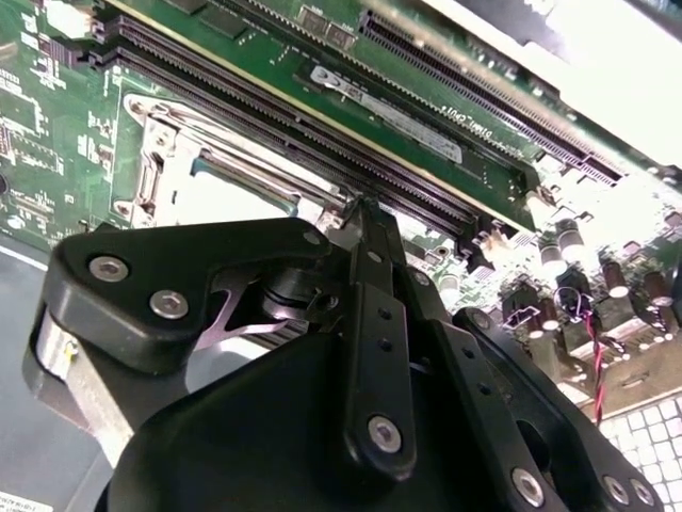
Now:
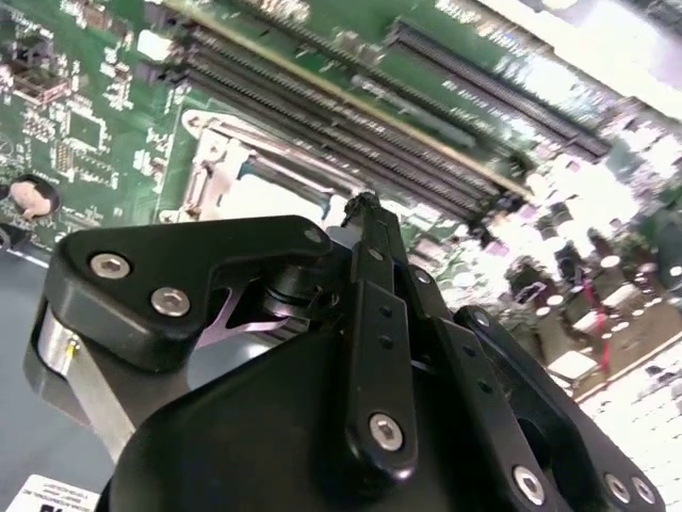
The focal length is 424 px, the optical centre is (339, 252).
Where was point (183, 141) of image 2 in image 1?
[129, 128]
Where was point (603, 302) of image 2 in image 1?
[606, 334]
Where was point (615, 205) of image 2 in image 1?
[634, 228]
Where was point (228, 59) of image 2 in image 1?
[166, 36]
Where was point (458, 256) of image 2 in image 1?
[445, 269]
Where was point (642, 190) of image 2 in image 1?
[669, 213]
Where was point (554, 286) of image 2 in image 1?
[553, 307]
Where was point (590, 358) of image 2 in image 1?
[583, 392]
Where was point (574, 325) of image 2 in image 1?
[570, 352]
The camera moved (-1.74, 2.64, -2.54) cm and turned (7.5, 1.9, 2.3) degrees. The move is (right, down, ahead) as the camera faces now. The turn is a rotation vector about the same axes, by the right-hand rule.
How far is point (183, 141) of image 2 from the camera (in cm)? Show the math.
Same point in image 1: (129, 128)
Lens distortion: small
Without the rotation = (129, 128) rotated by (-7.5, -1.9, -2.3) degrees = (114, 193)
Disparity in x = 114 − 183 = -69 px
Pixels from centre = 114 − 339 = -225 px
Depth = (focal length × move right − pixels from centre × move ahead) ÷ disparity = (424 × (-1.74) − (-225) × (-2.54)) ÷ (-69) = (-737.76 − 571.5) ÷ (-69) = -1309.26 ÷ (-69) = 19.0 cm
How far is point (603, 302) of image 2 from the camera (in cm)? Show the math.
Same point in image 1: (606, 334)
Lens distortion: small
Without the rotation = (606, 334) rotated by (-7.5, -1.9, -2.3) degrees = (599, 380)
Disparity in y = 380 − 302 = 78 px
Pixels from centre = 380 − 252 = 128 px
Depth = (focal length × move down − pixels from centre × move ahead) ÷ disparity = (424 × 2.64 − 128 × (-2.54)) ÷ 78 = (1119.36 − (-325.12)) ÷ 78 = 1444.48 ÷ 78 = 18.5 cm
